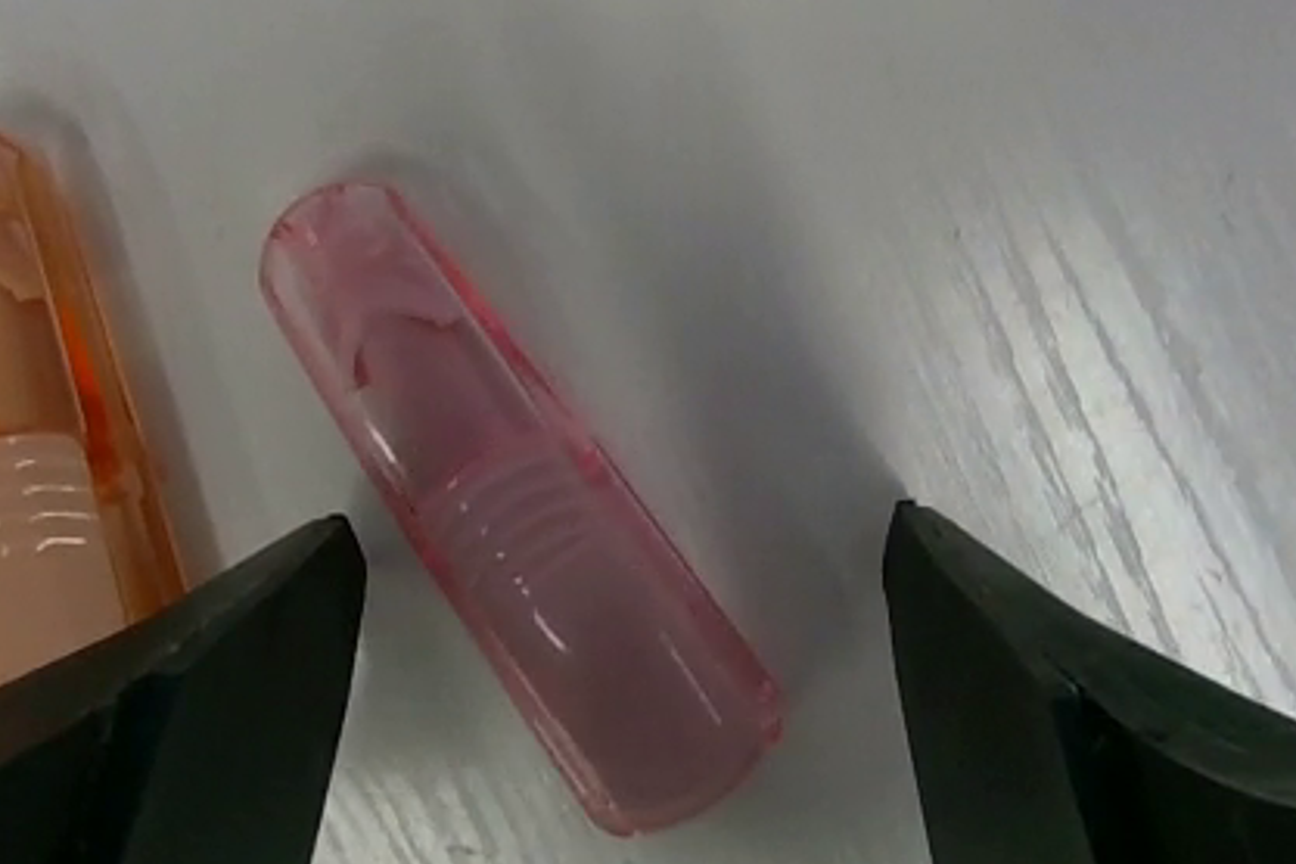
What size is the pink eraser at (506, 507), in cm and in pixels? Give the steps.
Physical size ≈ 8.6 cm
Edges: (290, 210), (718, 798)
Apparent size = √((718 − 290)² + (798 − 210)²) = 727 px
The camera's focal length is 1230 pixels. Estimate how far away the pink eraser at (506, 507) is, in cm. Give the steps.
Depth = focal length × physical size / apparent size = 1230 × 8.6 / 727 = 14.6 cm
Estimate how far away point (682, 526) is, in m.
0.149
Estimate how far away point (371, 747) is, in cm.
15.4
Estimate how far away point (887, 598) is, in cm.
14.7
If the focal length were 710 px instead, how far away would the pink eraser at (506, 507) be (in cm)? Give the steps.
Depth = focal length × physical size / apparent size = 710 × 8.6 / 727 = 8.4 cm
